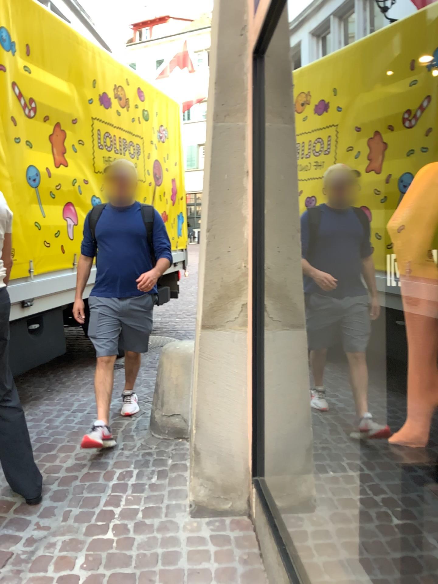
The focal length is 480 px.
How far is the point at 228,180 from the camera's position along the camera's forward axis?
2.10 m

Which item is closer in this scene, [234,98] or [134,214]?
[234,98]

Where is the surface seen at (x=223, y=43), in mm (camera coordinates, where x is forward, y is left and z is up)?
(2092, -16, 1070)

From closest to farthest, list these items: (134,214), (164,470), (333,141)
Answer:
1. (333,141)
2. (164,470)
3. (134,214)

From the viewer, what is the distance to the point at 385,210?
6.80 feet

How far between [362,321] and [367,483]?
72 centimetres

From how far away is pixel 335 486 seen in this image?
1926mm

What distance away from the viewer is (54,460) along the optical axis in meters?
2.60

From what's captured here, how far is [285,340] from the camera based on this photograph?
84.1 inches

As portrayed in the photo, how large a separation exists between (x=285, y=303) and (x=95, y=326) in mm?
1264

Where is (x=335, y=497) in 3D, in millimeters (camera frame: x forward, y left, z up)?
(1833, -438, -786)

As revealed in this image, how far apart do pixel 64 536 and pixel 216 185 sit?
1.62 meters

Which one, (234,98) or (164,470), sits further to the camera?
(164,470)

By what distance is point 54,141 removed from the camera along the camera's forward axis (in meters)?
3.44

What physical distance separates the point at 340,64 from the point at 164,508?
2.08 metres

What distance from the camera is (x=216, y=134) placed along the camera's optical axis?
83.3 inches

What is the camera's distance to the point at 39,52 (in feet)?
10.7

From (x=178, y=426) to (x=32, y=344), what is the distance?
1.24 metres

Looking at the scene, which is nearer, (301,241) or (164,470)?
(301,241)

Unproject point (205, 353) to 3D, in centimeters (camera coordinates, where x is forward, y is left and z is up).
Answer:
(213, 6, -28)

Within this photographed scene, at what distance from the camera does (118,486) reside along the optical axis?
2346 millimetres

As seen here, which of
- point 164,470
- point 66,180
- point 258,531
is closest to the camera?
point 258,531

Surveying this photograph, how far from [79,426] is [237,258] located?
165 centimetres
